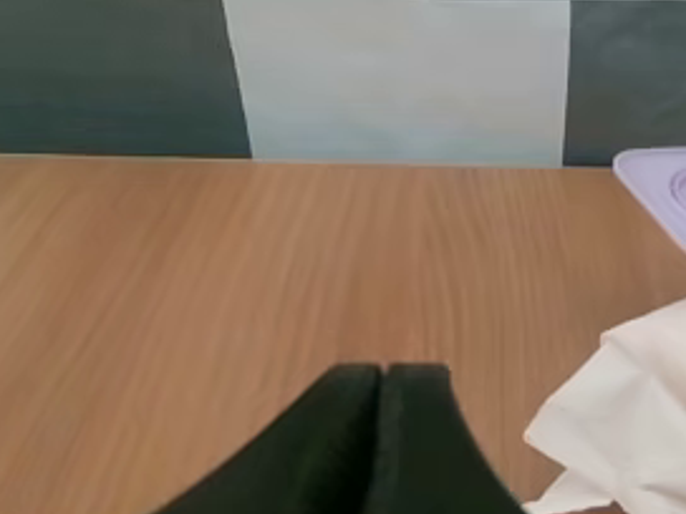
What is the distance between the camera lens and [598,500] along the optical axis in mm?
266

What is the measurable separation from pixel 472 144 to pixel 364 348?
139 millimetres

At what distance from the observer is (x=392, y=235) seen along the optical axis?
0.417 m

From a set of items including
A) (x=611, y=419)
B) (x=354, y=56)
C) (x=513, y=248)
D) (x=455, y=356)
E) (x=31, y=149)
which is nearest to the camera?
(x=611, y=419)

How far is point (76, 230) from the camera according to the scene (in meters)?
0.440

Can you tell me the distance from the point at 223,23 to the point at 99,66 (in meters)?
0.068

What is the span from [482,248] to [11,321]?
0.181 meters

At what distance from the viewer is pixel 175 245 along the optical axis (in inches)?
16.67

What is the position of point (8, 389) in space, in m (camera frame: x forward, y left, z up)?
(0.355, 0.110, -0.044)

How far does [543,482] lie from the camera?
0.295 m

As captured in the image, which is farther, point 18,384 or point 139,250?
point 139,250

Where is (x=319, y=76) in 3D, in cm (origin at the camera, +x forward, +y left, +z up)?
(45.4, 1.0, 8.3)

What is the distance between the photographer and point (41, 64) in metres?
0.487

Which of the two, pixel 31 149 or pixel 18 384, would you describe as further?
pixel 31 149

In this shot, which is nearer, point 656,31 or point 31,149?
point 656,31

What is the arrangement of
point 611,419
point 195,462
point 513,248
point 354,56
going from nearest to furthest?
point 611,419, point 195,462, point 513,248, point 354,56

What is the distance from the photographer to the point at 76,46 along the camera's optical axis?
1.563ft

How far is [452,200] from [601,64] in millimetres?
90

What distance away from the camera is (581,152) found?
444 mm

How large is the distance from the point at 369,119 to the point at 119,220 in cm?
11.8

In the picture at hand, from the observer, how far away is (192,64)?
1.532 ft

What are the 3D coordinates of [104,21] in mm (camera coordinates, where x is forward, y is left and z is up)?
(465, 107, 108)
